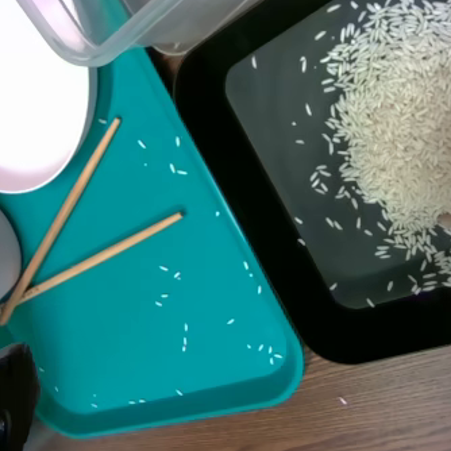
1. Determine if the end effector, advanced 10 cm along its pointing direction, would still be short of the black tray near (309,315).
Yes.
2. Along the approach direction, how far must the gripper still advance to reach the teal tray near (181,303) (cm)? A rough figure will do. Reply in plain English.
Roughly 19 cm.
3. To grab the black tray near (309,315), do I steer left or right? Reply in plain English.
The answer is right.
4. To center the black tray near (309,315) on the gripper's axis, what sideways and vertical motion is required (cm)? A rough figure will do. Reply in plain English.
You'd move 4 cm right and 10 cm down.
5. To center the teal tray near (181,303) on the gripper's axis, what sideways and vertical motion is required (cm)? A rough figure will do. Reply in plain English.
Shift 5 cm left and 12 cm down.
